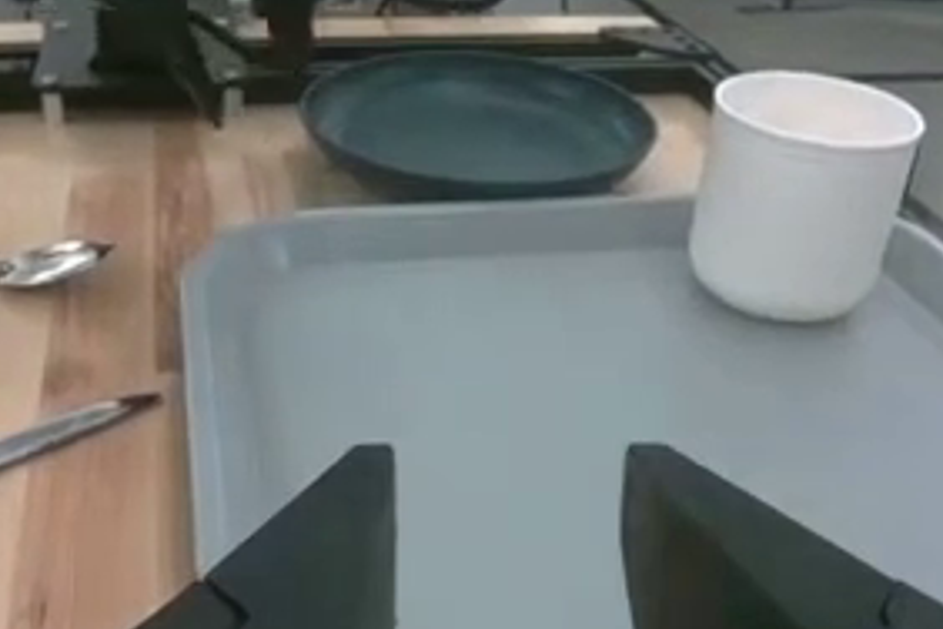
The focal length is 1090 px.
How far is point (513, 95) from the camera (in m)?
0.68
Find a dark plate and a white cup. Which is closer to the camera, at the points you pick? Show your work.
Dark plate: pixel (449, 125), depth ~ 65.7 cm
White cup: pixel (814, 142), depth ~ 42.8 cm
Comparison: 42.8 < 65.7
Closer to the camera: white cup
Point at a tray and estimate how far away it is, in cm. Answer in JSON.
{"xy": [503, 339], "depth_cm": 46.2}
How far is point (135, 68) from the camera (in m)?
0.67
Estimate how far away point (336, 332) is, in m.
0.46
